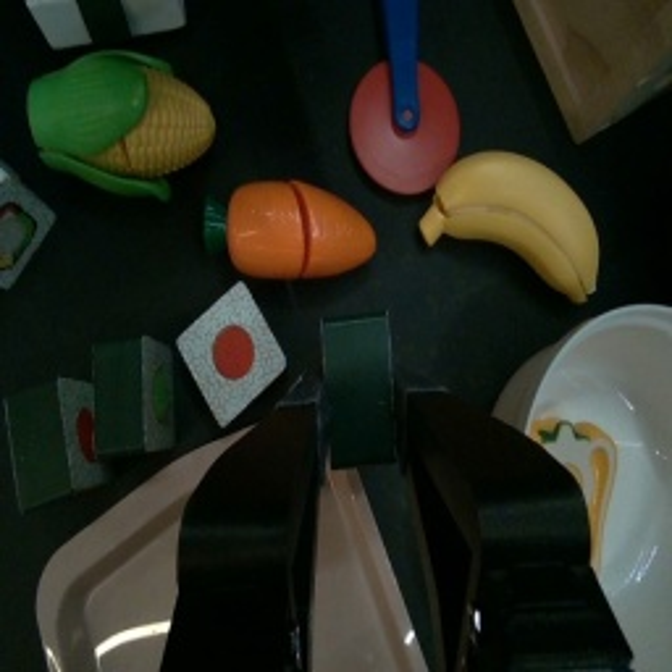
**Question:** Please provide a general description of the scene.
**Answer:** Several toy foods, including corn, a carrot, a banana and sushi-like blocks, are arranged on a dark surface. A black gripper holds a dark green block above a pale tray, with a white bowl to the right. A toy with a red disc and a blue handle lies near the top.

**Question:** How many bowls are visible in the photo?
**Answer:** There is one bowl visible.

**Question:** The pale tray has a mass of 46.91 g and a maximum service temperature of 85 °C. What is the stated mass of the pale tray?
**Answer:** The stated mass of the pale tray is 46.91 g.

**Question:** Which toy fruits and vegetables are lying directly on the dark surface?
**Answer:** Corn, carrot, banana

**Question:** How far is the carrot seen at (295, 229) from where the picture was taken? [metres]
**Answer:** About 0.172 meters

